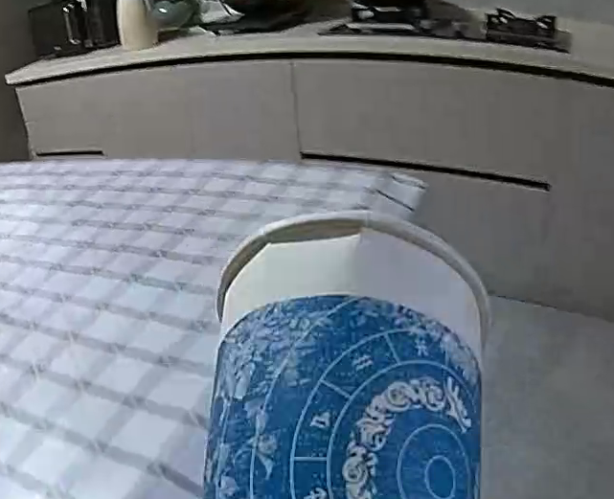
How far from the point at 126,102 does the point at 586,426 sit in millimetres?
1820

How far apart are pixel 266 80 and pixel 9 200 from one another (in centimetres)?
121.5

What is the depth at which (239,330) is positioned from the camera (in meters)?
0.112

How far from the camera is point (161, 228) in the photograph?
0.530 m

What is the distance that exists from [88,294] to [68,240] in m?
0.115

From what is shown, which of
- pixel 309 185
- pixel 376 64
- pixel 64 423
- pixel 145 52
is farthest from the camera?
pixel 145 52

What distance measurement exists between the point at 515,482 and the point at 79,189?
1.095 meters

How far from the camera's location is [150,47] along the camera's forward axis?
1.979 meters

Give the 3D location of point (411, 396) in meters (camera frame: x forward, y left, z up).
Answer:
(0.096, -0.018, -0.025)

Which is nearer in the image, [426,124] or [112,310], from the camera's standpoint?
[112,310]

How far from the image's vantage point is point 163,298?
0.427 meters

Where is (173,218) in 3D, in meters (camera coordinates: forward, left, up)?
(0.544, 0.124, 0.032)

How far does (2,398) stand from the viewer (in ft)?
1.133

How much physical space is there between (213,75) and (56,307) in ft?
5.041

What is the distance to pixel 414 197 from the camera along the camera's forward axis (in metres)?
0.540

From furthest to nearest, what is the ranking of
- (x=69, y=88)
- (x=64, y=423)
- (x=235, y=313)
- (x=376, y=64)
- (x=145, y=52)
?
(x=69, y=88)
(x=145, y=52)
(x=376, y=64)
(x=64, y=423)
(x=235, y=313)

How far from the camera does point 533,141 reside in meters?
1.519

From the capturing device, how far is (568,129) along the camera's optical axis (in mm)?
1452

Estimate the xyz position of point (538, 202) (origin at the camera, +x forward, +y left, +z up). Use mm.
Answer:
(1597, -655, 157)

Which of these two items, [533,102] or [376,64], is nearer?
[533,102]

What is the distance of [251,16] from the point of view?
76.65 inches

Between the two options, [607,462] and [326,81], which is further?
[326,81]

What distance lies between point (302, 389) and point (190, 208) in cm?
48.0
